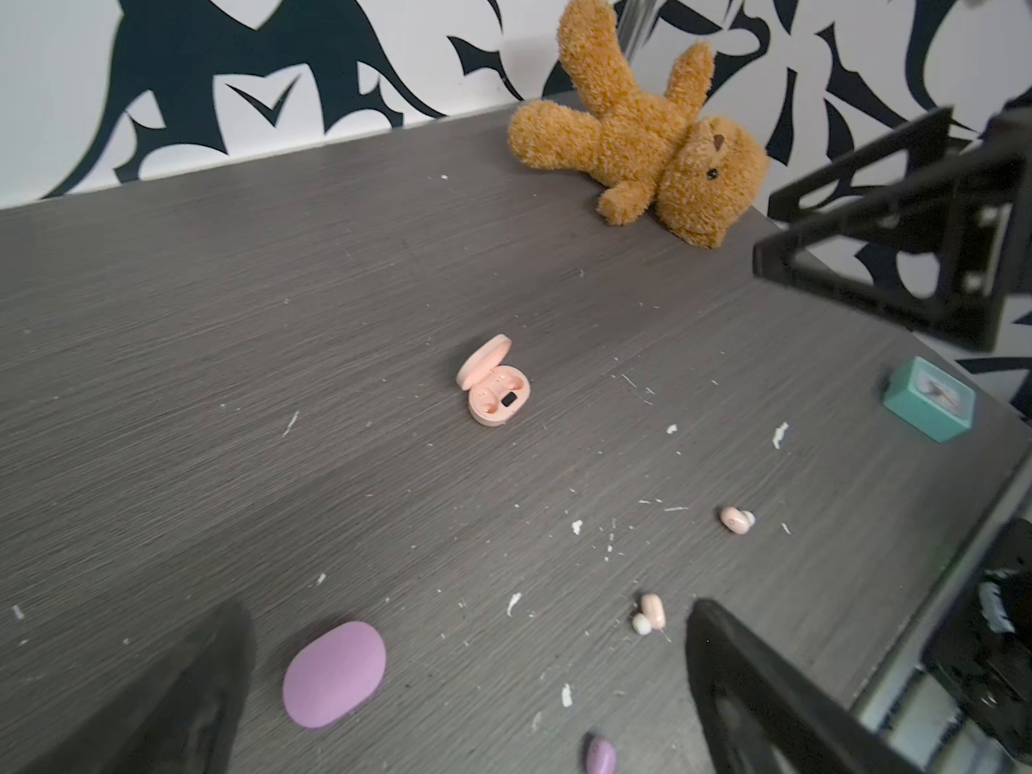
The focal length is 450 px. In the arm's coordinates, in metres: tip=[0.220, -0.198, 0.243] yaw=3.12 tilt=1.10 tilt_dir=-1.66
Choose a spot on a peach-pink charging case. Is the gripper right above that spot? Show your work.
Peach-pink charging case: at (494, 383)
Going straight down, the gripper lands at: (408, 694)
Offset right in the image ~ 0.060 m
Offset up in the image ~ 0.210 m
Image right, in the arm's axes = (cos(yaw), sin(yaw)) = (cos(3.12), sin(3.12)) = (-1.000, 0.022)
Image up, in the arm's axes = (-sin(yaw), cos(yaw)) = (-0.022, -1.000)
Move = offset right * image right + offset up * image up = 0.060 * (-1.000, 0.022) + 0.210 * (-0.022, -1.000) = (-0.065, -0.209) m
Goal = tip + move = (0.220, -0.198) + (-0.065, -0.209) = (0.155, -0.407) m
Length of the move = sqrt((-0.065)**2 + (-0.209)**2) = 0.219 m
Lined up (within 0.02 m)? 0.219 >= 0.02, so no
